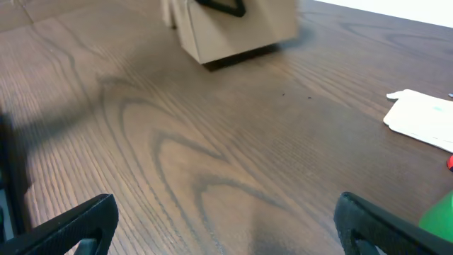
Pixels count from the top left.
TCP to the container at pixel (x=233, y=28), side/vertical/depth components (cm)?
1.3 cm to the right, 6.2 cm up, 31.7 cm forward

